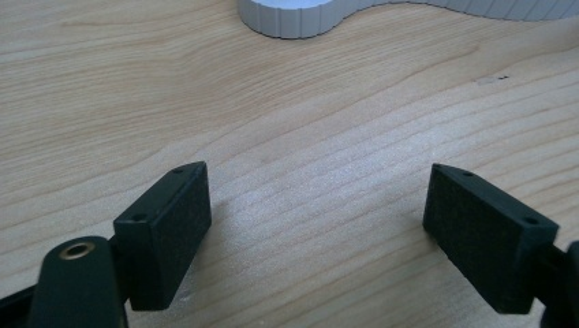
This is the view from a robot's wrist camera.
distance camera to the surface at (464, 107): 7 in
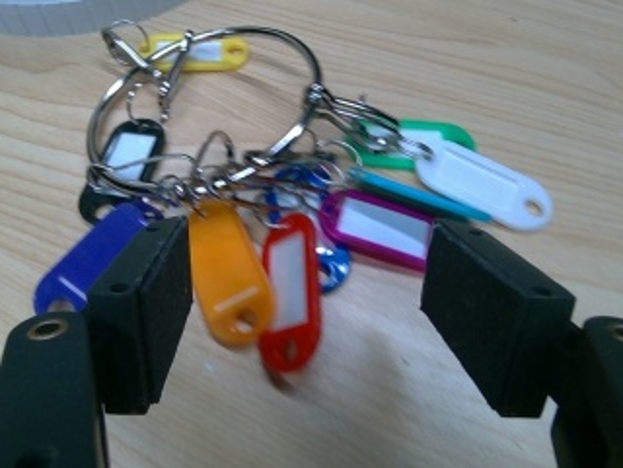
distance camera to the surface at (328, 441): 4 in
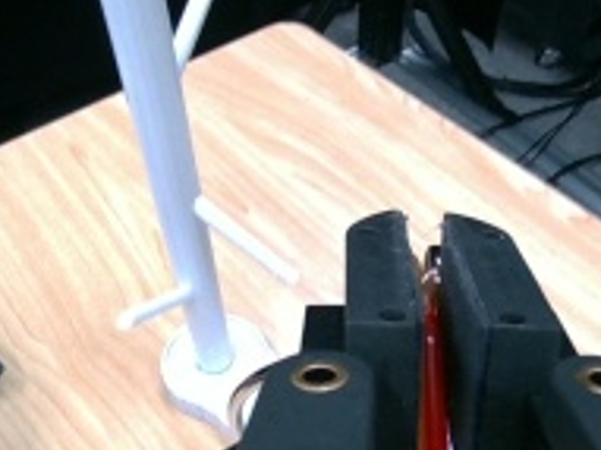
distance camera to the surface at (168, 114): 10 in
